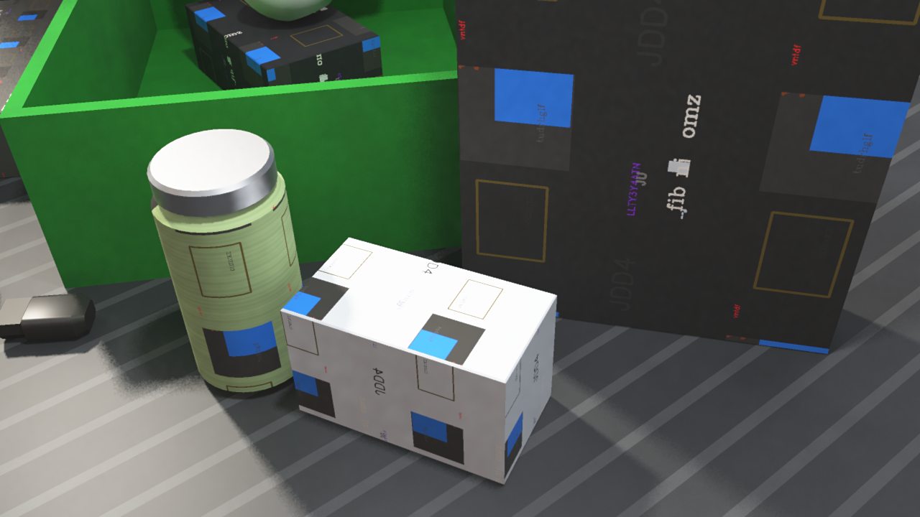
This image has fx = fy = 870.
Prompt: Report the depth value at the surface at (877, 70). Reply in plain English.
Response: It's 0.383 metres away.

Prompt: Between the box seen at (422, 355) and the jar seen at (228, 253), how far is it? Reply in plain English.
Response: approx 0.104 metres

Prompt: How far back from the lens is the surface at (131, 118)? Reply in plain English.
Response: Close to 0.482 metres.

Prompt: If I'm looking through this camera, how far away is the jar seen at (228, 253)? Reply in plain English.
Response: About 0.408 metres from the camera.

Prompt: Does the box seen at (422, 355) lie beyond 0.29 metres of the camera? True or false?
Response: true

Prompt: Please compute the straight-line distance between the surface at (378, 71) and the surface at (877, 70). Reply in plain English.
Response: It's about 0.408 metres.

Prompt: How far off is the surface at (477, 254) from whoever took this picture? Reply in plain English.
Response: About 0.498 metres.

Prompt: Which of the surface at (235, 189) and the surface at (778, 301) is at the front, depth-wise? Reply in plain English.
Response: The surface at (235, 189) is nearer.

